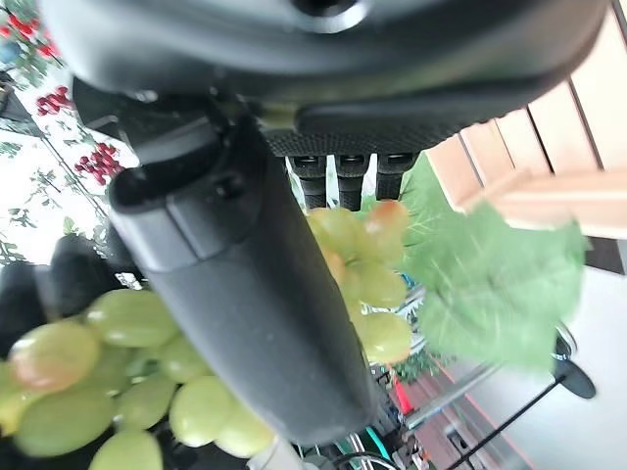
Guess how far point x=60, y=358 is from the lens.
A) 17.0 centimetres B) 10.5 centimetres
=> B
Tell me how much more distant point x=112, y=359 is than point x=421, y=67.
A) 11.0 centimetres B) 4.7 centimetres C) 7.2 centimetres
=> C
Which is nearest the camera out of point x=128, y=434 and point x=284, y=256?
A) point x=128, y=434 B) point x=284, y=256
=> B
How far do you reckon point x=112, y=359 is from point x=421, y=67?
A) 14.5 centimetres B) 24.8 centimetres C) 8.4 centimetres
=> A
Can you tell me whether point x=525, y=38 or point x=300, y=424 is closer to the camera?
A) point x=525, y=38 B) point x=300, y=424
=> A
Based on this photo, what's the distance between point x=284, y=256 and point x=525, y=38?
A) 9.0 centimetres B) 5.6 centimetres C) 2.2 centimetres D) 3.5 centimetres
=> B
